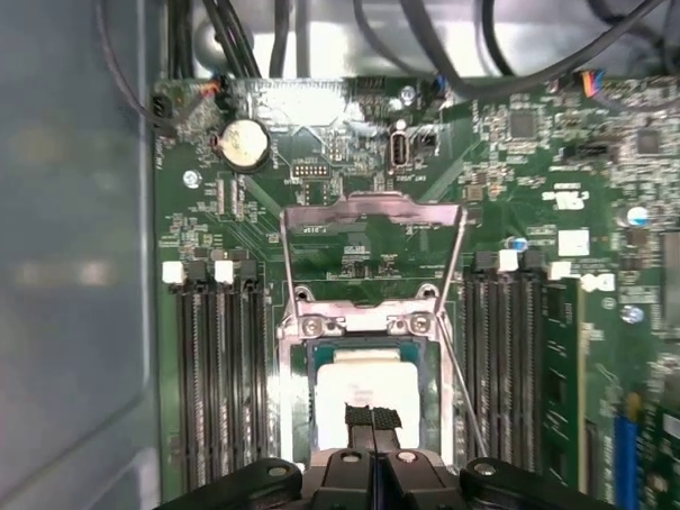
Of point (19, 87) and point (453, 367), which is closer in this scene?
point (19, 87)

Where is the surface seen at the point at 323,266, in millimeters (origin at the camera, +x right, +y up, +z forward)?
(-7, -5, 197)

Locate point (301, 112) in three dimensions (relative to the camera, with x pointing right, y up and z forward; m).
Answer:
(-0.017, 0.063, 0.197)

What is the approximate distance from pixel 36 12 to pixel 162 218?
0.089 metres

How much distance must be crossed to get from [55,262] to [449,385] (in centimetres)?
15.8

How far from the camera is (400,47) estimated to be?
0.211m

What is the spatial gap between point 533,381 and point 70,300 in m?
0.184

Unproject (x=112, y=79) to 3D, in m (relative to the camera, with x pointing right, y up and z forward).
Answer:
(-0.084, 0.065, 0.165)

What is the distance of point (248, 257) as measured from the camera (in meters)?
0.196

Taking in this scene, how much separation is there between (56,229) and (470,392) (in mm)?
170

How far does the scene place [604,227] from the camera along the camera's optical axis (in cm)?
20.0

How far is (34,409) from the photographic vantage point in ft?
0.389

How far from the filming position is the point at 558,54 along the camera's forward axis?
8.39 inches

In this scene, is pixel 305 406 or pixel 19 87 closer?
pixel 19 87

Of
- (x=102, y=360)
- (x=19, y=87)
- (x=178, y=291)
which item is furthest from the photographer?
(x=178, y=291)

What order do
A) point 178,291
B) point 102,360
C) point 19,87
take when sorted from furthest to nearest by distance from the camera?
1. point 178,291
2. point 102,360
3. point 19,87

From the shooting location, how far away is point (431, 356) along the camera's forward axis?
0.642 feet

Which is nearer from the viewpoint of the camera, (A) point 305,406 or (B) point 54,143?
(B) point 54,143

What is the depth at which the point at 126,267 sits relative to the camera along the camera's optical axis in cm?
17.5

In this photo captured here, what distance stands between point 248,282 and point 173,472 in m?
0.092

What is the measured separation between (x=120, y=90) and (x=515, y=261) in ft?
0.540

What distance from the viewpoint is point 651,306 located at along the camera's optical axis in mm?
200

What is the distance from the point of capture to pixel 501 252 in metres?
0.181
